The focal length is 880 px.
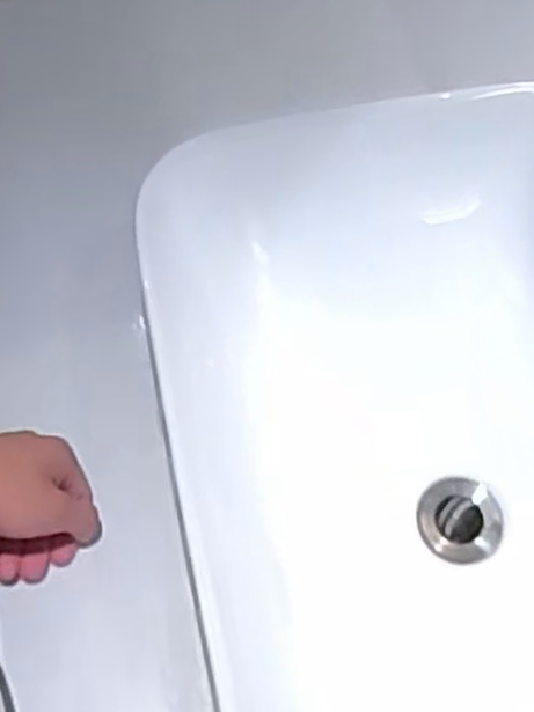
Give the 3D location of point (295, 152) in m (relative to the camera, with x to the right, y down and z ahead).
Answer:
(0.021, -0.144, 0.605)

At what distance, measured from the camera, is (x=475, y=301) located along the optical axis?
2.105 feet

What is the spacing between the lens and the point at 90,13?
2.688ft

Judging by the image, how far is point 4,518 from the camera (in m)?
0.53

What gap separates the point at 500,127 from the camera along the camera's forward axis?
0.60 m

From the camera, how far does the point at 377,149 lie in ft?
1.99

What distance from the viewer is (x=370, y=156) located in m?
0.61

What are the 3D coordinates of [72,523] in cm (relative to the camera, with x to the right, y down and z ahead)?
(-11.8, 9.9, 56.2)

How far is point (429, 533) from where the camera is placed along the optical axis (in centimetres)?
63.8

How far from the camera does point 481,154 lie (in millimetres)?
607

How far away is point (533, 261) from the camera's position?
0.63 m

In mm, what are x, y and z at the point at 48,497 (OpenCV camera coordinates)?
(-129, 81, 545)
